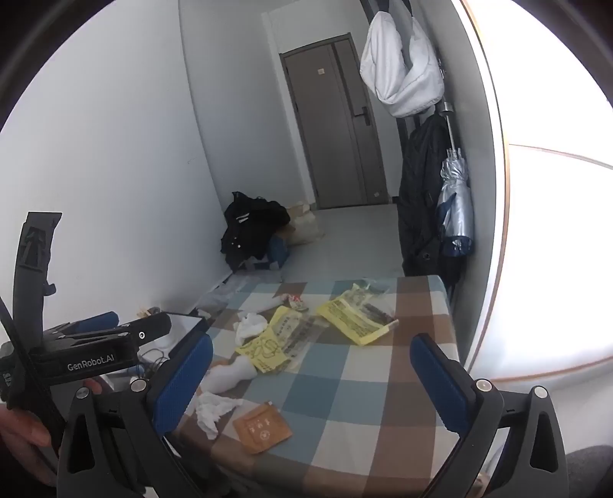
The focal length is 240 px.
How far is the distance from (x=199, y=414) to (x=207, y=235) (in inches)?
49.25

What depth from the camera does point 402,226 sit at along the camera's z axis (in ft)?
1.82

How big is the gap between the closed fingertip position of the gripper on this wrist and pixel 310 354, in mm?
234

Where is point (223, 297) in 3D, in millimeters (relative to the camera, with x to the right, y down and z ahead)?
(-463, 169, 1167)

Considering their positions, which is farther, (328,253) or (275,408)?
(328,253)

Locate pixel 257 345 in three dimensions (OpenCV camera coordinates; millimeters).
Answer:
(-90, 130, 362)

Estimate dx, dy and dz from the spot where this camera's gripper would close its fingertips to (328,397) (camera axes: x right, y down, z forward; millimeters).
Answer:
(20, 132, 138)

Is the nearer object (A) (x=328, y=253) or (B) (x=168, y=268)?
(B) (x=168, y=268)

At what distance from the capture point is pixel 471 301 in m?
0.43

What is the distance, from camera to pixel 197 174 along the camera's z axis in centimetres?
123.8

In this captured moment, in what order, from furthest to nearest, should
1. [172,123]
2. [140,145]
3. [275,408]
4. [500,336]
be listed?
[172,123] → [140,145] → [500,336] → [275,408]

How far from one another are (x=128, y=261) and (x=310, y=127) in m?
2.28

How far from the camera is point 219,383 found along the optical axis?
289mm

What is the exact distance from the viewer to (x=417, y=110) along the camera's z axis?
395 mm

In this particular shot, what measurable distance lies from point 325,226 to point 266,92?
153.5cm

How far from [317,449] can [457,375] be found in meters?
0.22

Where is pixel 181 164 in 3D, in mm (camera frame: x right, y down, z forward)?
(-754, -577, 1113)

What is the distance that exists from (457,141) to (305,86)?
244.8 centimetres

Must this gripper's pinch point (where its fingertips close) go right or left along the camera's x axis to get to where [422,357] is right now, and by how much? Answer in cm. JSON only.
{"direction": "right", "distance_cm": 4.8}

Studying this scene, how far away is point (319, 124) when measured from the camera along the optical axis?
2.28m

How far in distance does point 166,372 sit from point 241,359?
0.26m

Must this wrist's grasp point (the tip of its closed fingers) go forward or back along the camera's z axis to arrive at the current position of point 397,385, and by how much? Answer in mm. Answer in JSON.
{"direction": "forward", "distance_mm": 126}

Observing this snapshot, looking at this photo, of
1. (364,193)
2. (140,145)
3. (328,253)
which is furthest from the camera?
(364,193)

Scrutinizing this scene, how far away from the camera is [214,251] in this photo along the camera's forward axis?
1395 mm

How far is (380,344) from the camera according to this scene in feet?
1.06

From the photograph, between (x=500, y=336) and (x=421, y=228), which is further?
(x=421, y=228)

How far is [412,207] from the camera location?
50.1cm
